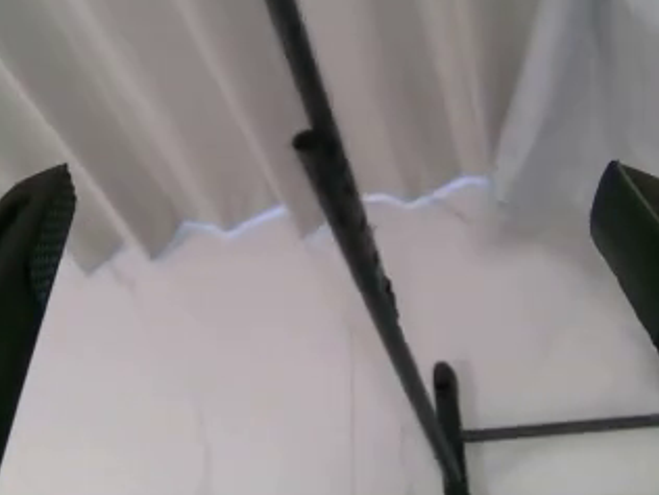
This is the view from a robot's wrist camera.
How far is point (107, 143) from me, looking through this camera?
~1.28 m
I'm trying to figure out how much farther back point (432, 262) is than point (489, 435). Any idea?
~0.24 m
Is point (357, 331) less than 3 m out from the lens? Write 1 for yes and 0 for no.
1
